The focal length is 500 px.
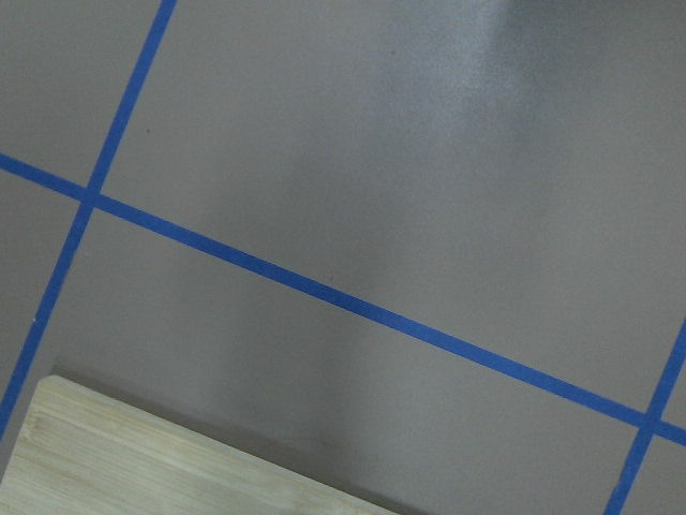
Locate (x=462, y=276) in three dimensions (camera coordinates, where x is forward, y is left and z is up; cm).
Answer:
(33.0, -7.9, -1.4)

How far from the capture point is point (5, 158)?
34.5 centimetres

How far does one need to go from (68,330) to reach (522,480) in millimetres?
323

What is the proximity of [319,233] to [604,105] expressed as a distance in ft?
0.677

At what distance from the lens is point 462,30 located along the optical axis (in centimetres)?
33.3

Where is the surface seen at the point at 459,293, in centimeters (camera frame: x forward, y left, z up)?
(33.0, -7.6, -2.5)

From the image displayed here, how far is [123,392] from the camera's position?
33.9 cm

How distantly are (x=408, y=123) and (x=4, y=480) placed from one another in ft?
1.170

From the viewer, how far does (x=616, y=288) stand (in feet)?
1.067

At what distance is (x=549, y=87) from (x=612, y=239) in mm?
109

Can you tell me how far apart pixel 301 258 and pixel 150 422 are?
14.5cm

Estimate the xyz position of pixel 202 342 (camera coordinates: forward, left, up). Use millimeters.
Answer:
(337, 97, -59)

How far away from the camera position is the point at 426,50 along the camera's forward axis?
33.3 cm

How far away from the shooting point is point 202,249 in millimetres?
338

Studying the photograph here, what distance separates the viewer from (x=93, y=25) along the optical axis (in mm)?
344

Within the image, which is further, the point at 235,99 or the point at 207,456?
the point at 235,99

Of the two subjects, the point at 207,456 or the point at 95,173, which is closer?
the point at 207,456

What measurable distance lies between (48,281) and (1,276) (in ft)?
0.113

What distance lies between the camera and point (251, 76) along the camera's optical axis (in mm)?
338

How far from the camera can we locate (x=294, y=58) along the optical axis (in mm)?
337
